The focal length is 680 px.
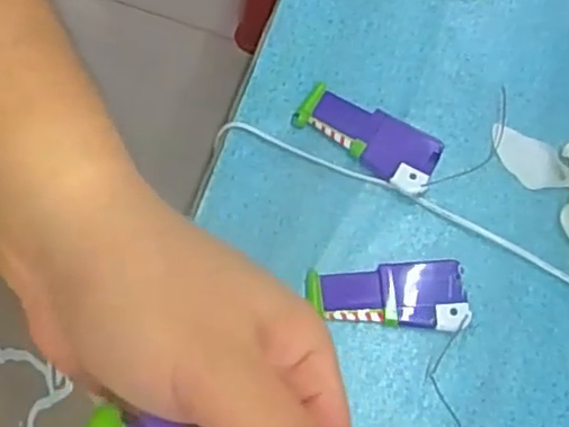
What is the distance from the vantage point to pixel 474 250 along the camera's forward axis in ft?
1.72

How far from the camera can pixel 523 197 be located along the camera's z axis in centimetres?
53.7

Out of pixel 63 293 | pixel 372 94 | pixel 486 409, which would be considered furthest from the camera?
pixel 372 94

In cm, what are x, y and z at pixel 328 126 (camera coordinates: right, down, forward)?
(3.5, -7.0, 54.8)

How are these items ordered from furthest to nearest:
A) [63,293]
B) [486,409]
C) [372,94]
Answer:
[372,94]
[486,409]
[63,293]

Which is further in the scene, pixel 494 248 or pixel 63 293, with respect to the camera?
pixel 494 248

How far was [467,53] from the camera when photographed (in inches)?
22.57

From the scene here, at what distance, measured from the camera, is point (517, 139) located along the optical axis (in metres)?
0.55

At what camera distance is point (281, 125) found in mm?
557

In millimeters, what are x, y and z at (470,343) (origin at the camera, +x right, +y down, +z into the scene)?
(139, 97, 504)

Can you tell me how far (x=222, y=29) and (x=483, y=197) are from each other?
1.00 meters

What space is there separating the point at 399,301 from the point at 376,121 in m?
0.15

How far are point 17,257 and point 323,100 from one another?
38.7cm

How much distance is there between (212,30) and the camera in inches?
55.74

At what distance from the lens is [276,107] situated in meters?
0.56

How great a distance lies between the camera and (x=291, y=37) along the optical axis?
0.58 metres

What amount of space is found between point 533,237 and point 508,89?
0.13m

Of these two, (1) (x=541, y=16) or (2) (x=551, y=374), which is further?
(1) (x=541, y=16)

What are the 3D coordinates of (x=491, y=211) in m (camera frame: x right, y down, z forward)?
(0.165, -0.002, 0.535)

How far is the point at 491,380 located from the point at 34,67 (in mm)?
402

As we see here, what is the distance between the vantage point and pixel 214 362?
17.0 cm

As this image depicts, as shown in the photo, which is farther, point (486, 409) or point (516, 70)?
point (516, 70)

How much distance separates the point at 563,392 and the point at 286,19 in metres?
0.37
